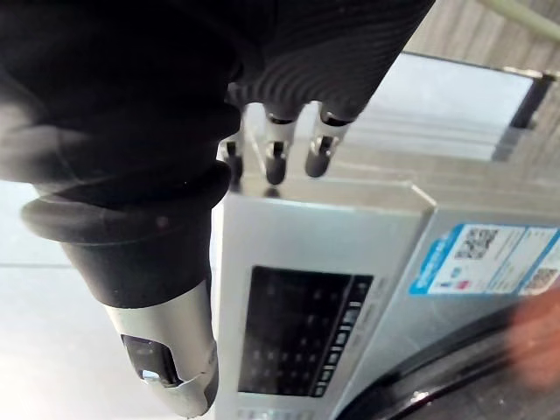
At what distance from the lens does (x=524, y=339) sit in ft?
0.685

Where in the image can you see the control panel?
(303, 328)

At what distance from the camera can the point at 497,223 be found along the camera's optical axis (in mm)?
154

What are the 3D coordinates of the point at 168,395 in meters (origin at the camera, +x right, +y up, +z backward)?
(-0.033, -0.056, -0.084)

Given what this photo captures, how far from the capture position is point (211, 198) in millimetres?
64

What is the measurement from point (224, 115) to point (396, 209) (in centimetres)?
12.0

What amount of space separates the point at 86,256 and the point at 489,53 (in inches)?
45.75

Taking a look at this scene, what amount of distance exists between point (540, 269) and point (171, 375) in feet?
0.780

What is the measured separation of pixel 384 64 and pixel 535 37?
994 mm

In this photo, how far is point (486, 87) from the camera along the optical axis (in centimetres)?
65.7

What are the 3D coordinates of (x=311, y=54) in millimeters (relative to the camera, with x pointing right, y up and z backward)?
(11, 44, -71)

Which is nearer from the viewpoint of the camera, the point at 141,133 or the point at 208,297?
the point at 141,133

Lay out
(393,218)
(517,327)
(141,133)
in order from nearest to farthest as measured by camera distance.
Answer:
(141,133), (393,218), (517,327)

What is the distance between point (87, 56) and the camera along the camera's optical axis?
3.8 centimetres

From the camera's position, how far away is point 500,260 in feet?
0.567

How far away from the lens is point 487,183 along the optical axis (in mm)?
159

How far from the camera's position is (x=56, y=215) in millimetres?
52

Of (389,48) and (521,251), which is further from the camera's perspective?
(521,251)
